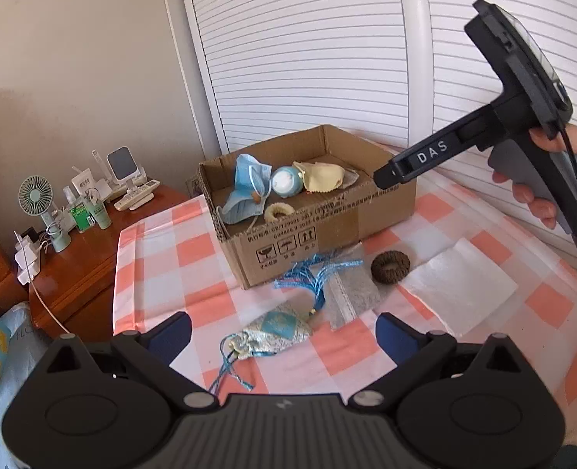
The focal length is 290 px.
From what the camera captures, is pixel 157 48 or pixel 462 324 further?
pixel 157 48

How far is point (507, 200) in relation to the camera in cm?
42.6

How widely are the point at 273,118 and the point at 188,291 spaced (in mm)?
627

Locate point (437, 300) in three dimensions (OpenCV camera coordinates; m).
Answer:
(0.152, 0.066, 0.261)

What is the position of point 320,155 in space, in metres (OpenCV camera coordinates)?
(0.061, -0.152, 0.540)

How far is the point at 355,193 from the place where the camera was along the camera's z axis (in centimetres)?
30.5

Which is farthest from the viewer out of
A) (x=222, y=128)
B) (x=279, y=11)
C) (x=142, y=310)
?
(x=222, y=128)

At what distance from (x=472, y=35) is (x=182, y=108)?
0.996 meters

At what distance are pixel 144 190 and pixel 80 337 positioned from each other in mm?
394

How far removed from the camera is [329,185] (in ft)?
1.310

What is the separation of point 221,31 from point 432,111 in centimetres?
66.3

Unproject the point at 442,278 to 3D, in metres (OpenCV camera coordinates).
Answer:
(0.169, 0.046, 0.281)

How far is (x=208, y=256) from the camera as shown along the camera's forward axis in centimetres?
38.0

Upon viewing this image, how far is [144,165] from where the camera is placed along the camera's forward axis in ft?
2.923

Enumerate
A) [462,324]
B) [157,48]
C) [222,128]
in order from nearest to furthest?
[462,324]
[157,48]
[222,128]

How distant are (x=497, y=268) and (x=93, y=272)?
2.219 ft

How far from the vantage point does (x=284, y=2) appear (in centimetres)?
52.5

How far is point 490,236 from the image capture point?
12.44 inches

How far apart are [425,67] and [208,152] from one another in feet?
2.788

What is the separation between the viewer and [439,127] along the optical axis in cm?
45.7

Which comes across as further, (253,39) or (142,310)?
(253,39)

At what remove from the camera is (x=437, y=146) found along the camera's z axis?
0.516ft

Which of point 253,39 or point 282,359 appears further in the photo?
point 253,39
